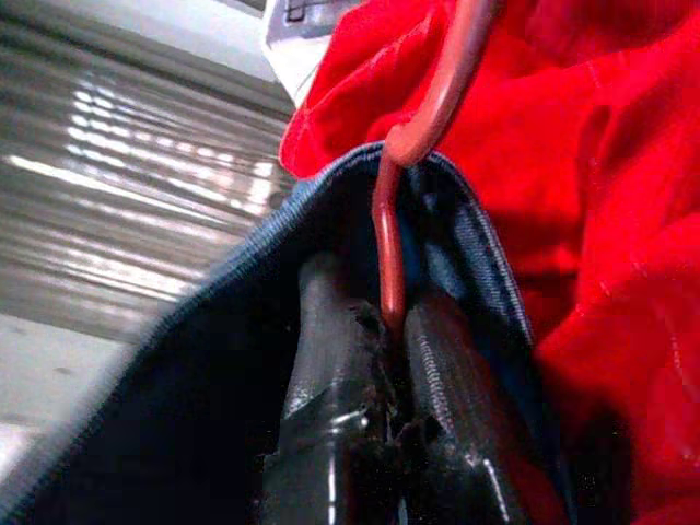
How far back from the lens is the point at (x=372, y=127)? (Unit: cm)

15.8 cm

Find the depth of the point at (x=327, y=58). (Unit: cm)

16.8 cm

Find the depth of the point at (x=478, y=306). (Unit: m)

0.102 m

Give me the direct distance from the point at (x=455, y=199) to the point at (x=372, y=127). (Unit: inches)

2.8 in

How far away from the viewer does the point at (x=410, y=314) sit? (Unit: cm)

8.5 cm

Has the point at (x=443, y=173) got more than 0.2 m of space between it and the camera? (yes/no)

No

